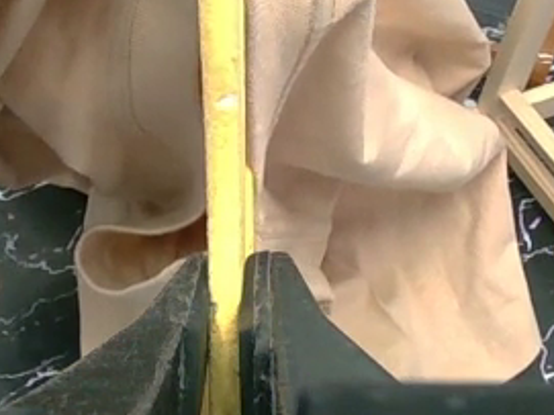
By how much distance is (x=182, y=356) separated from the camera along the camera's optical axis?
0.103m

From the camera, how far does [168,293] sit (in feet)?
0.411

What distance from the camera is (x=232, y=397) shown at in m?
0.118

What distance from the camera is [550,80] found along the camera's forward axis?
0.577m

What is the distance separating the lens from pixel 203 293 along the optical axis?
125 millimetres

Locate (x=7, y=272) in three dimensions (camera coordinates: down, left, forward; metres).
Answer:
(0.037, 0.152, 0.456)

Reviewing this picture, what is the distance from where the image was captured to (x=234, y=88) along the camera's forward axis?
0.396ft

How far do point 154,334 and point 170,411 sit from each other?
1.7 centimetres

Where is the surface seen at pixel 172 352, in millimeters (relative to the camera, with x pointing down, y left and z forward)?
(18, 13, 99)

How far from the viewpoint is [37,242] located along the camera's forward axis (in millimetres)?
469

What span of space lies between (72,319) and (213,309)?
338 millimetres

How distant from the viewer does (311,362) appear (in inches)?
3.68

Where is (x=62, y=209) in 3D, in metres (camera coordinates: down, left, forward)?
(0.001, 0.128, 0.482)

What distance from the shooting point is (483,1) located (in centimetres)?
62.5

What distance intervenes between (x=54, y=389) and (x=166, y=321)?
1.00 inches
